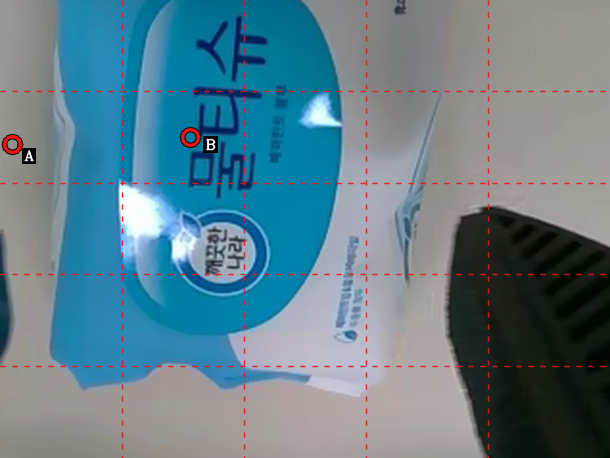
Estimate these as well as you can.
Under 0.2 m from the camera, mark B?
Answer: Yep.
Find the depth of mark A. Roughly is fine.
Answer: Its depth is about 0.19 m.
